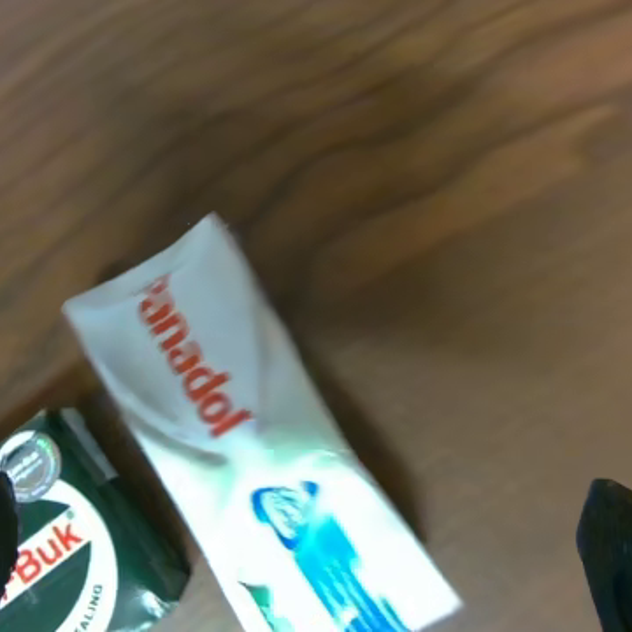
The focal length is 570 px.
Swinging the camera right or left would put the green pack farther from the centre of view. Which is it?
Right.

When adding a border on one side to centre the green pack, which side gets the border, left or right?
Left.

